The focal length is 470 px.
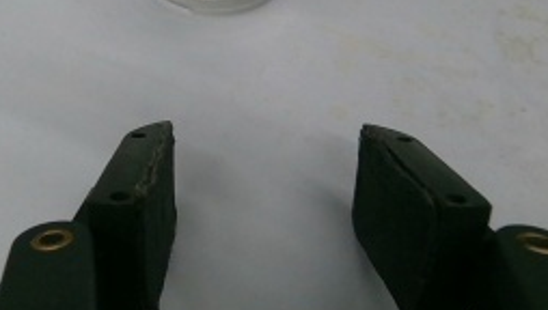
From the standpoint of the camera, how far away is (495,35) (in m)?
0.146

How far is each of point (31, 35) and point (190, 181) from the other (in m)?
0.068

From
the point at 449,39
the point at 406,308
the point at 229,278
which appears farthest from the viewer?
the point at 449,39

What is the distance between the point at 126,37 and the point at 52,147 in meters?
0.040

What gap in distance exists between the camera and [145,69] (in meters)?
0.127

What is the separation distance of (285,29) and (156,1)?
0.041 meters

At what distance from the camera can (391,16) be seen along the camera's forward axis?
5.76 inches

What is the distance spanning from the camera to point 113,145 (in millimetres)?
115

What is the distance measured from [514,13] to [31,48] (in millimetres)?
146

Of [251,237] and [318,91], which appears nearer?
[251,237]

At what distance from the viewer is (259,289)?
10.1 cm

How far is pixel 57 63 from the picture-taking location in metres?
0.125

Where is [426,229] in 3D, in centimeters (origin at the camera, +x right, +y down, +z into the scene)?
(2.3, 1.1, 7.3)

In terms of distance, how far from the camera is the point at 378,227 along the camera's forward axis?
89mm

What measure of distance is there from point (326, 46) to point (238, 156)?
1.78 inches

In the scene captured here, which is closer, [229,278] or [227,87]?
[229,278]

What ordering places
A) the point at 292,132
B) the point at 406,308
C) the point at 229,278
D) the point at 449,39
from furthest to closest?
the point at 449,39 > the point at 292,132 > the point at 229,278 > the point at 406,308

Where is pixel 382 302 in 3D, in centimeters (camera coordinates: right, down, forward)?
(2.3, 3.2, 10.3)

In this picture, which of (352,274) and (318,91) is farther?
(318,91)

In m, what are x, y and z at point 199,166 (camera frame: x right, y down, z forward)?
(-0.019, 0.003, 0.114)

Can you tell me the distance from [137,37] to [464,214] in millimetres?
101

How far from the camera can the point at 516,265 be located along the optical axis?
0.065 meters

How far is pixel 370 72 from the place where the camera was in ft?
0.442
